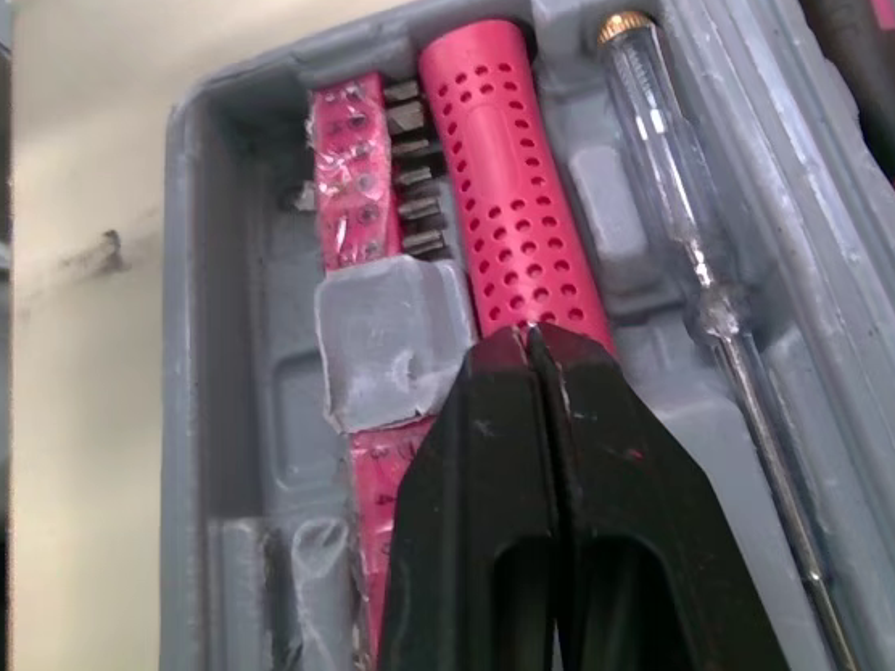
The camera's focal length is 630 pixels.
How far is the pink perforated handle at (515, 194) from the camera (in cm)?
11.9
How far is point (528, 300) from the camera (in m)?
0.106
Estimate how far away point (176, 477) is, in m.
0.104
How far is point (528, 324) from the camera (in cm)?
10.4
